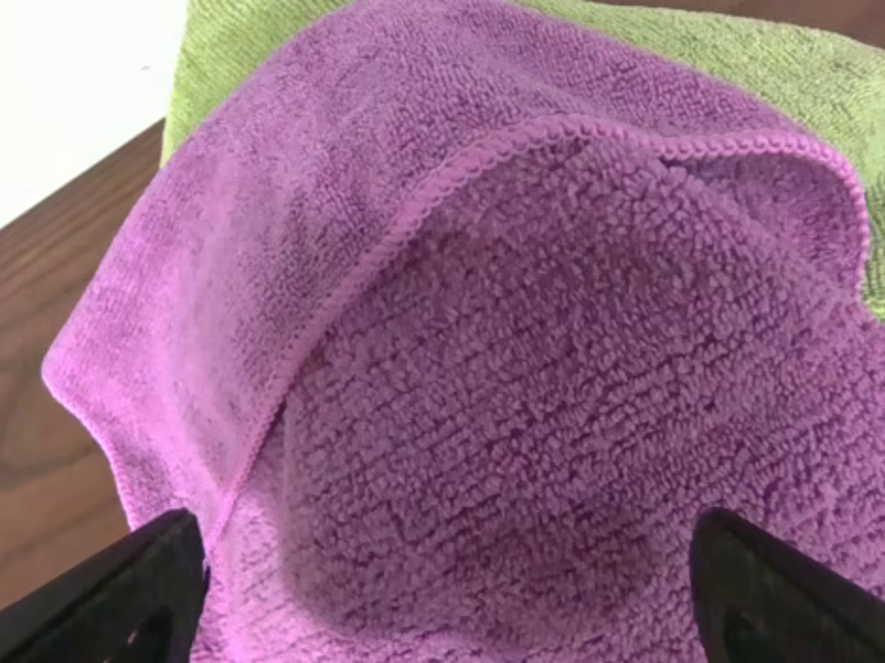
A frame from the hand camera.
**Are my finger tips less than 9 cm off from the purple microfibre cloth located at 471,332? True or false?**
true

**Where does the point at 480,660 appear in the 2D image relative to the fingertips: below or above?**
below

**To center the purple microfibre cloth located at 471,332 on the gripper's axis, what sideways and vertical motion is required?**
right by 0.6 cm and up by 2.7 cm

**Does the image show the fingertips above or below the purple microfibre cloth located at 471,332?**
below

